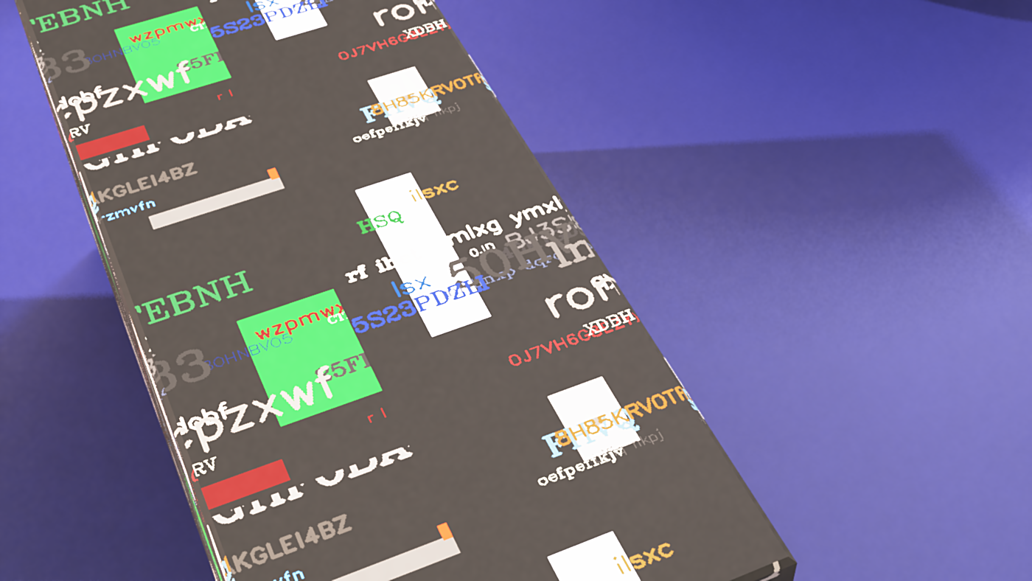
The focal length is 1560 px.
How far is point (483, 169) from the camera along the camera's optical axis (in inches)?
8.79

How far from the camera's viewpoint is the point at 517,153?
0.225 meters

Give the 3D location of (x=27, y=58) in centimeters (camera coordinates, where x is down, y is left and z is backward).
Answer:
(-5.6, 11.8, -37.7)

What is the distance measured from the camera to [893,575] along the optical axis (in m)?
0.279

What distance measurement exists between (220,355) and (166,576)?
0.094 m

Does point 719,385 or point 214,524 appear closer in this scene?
point 214,524

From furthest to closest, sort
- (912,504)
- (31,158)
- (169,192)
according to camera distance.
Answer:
(31,158) → (912,504) → (169,192)

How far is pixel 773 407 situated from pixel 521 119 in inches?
3.81

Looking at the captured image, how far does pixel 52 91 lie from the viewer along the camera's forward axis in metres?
0.237

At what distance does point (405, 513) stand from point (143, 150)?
0.075 metres

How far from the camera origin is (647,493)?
186mm

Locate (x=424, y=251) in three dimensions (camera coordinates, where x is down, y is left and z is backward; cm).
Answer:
(-0.5, 1.2, -21.3)

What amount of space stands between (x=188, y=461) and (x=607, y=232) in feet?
0.522

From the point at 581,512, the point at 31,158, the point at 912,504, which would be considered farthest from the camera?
the point at 31,158

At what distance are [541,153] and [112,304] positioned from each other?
0.100 metres

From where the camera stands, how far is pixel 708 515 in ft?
0.605

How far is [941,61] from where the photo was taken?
0.369m

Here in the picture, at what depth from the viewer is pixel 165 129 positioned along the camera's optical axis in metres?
0.230

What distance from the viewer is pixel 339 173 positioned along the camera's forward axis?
0.223 meters

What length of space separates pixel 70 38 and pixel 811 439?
154mm

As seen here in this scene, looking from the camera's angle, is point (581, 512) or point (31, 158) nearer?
point (581, 512)

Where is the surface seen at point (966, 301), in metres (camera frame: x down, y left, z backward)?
(0.002, -0.093, -0.320)
